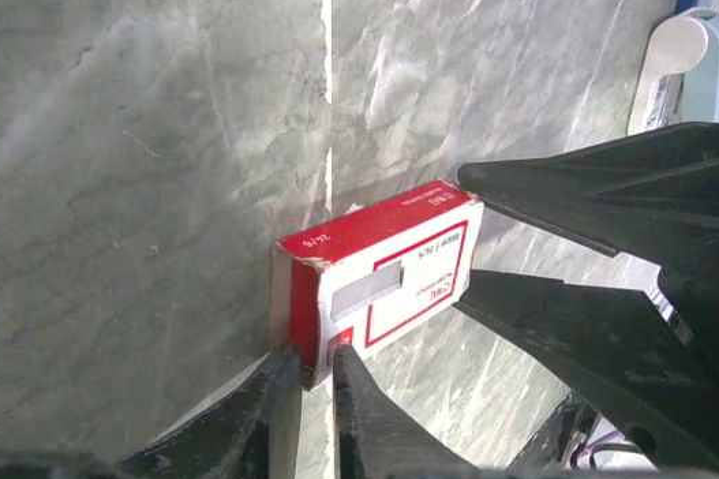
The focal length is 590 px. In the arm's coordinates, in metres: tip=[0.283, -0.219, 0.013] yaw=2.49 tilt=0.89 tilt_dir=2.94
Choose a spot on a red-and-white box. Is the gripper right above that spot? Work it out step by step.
Red-and-white box: at (371, 270)
Where the gripper would land: (282, 331)
Gap right in the image ≈ 0.018 m
Gap up in the image ≈ 0.018 m
Image right, in the arm's axes = (cos(yaw), sin(yaw)) = (cos(2.49), sin(2.49)) = (-0.795, 0.606)
Image up, in the arm's axes = (-sin(yaw), cos(yaw)) = (-0.606, -0.795)
Move = gap right · image right + gap up · image up = 0.018 · (-0.795, 0.606) + 0.018 · (-0.606, -0.795) = (-0.025, -0.003) m
Goal = tip + move = (0.283, -0.219) + (-0.025, -0.003) = (0.258, -0.222) m
Length of the move = √((-0.025)² + (-0.003)²) = 0.025 m
Lined up (within 0.02 m)? 0.025 ≥ 0.02, so no
